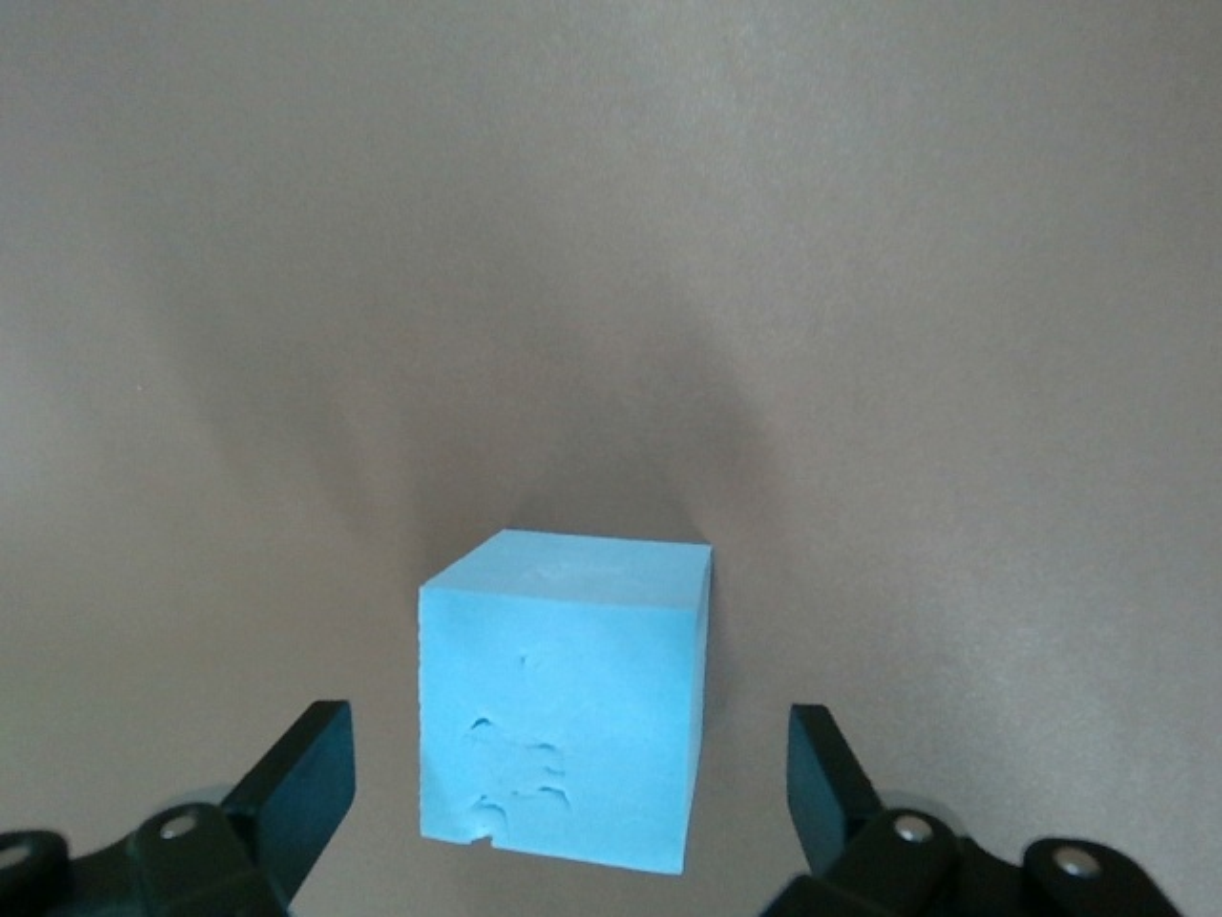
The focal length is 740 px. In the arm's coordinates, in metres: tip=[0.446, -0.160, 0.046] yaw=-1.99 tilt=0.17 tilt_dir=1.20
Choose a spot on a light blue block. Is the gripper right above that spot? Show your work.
Light blue block: pixel (562, 640)
Spot straight below the gripper: (570, 746)
Error right in the image ~ 0.001 m
Error up in the image ~ 0.027 m
Image right, in the arm's axes = (cos(yaw), sin(yaw)) = (cos(-1.99), sin(-1.99)) = (-0.407, -0.913)
Image up, in the arm's axes = (-sin(yaw), cos(yaw)) = (0.913, -0.407)
Move = error right * image right + error up * image up = 0.001 * (-0.407, -0.913) + 0.027 * (0.913, -0.407) = (0.024, -0.012) m
New position = tip + move = (0.446, -0.160) + (0.024, -0.012) = (0.470, -0.172) m
Length of the move = sqrt(0.024**2 + (-0.012)**2) = 0.027 m
Lined up (within 0.02 m)? 0.027 >= 0.02, so no
